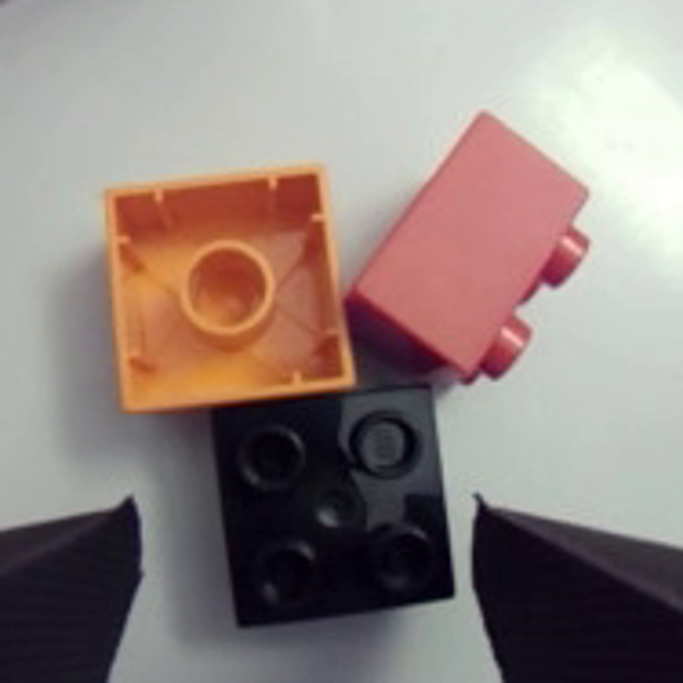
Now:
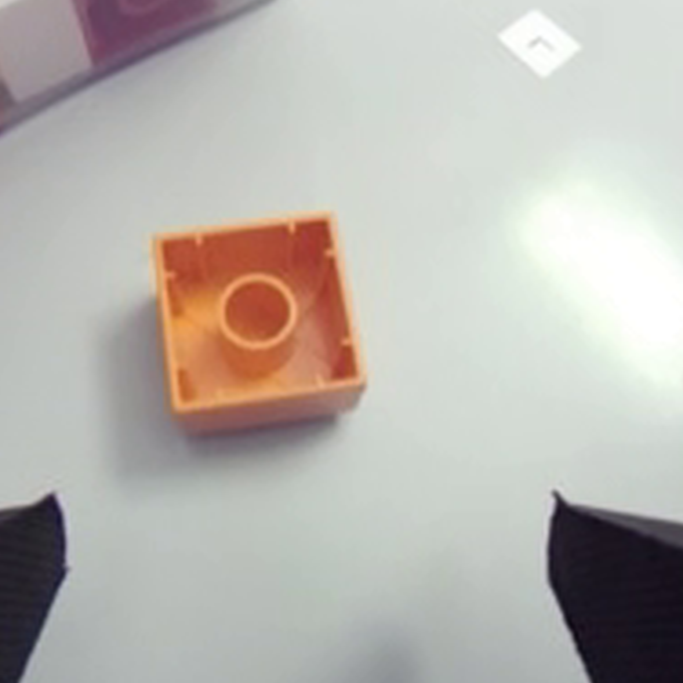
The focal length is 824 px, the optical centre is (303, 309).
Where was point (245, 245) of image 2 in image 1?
[215, 203]
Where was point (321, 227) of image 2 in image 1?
[308, 183]
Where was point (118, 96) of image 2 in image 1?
out of view
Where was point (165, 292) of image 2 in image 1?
[117, 255]
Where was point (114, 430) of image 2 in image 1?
[65, 400]
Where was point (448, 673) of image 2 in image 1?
[424, 675]
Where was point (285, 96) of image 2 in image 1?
out of view
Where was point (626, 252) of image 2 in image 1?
[669, 205]
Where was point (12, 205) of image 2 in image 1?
out of view
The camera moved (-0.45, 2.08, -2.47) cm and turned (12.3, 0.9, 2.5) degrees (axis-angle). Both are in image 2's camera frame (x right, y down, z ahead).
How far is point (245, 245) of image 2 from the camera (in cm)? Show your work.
Match in image 1: (215, 203)
Lens distortion: small
Without the rotation = (215, 203) rotated by (-12.3, -0.9, -2.5) degrees = (202, 385)
Parallax in y = 385 - 245 = 140 px
Pixels from centre = 385 - 309 = 76 px
Depth = (focal length × move down - pixels from centre × move ahead) / parallax = (824 × 2.08 - 76 × (-2.47)) / 140 = (1713.92 - (-187.72)) / 140 = 1901.64 / 140 = 13.6 cm
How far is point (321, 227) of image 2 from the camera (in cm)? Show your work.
Match in image 1: (308, 183)
Lens distortion: small
Without the rotation = (308, 183) rotated by (-12.3, -0.9, -2.5) degrees = (293, 361)
Parallax in y = 361 - 227 = 134 px
Pixels from centre = 361 - 309 = 52 px
Depth = (focal length × move down - pixels from centre × move ahead) / parallax = (824 × 2.08 - 52 × (-2.47)) / 134 = (1713.92 - (-128.44)) / 134 = 1842.36 / 134 = 13.7 cm
